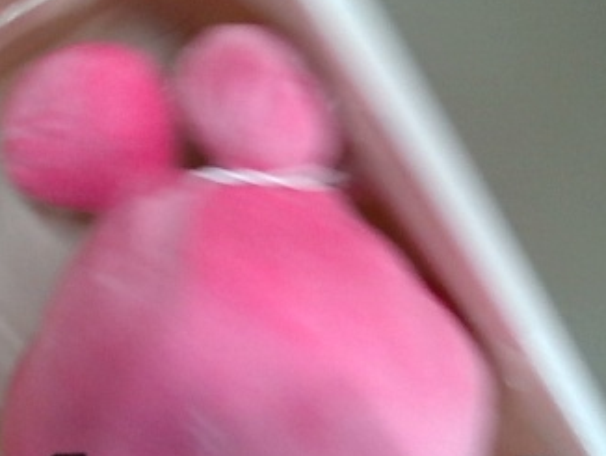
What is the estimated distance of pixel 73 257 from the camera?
0.331 meters

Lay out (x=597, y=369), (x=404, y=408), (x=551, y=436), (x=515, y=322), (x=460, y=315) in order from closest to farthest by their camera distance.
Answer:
(x=404, y=408), (x=515, y=322), (x=551, y=436), (x=460, y=315), (x=597, y=369)

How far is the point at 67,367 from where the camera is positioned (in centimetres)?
21.0

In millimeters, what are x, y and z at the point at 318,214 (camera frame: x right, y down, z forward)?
(5, -4, 225)

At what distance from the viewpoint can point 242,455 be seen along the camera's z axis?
19.7cm

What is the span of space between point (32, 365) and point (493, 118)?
0.797ft

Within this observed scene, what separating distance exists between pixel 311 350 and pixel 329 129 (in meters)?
0.106

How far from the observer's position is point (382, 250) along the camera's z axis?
0.755ft

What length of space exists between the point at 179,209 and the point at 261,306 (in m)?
0.041

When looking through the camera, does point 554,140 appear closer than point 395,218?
No

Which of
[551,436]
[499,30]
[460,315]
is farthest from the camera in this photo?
[499,30]

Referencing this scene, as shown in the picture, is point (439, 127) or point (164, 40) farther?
point (439, 127)

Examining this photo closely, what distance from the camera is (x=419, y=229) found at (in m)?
0.313

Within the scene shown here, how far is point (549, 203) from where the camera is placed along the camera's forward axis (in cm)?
37.6

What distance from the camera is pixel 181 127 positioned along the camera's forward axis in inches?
11.22

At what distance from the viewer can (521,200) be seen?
371 mm

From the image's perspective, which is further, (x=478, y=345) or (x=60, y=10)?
(x=478, y=345)

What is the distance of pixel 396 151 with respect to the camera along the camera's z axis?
0.254 meters

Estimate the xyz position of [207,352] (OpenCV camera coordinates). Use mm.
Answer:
(-25, 33, 195)

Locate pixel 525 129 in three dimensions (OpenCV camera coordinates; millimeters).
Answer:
(115, -51, 363)

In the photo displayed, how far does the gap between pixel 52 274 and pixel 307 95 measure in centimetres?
15.0

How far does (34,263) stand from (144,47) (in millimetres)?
107
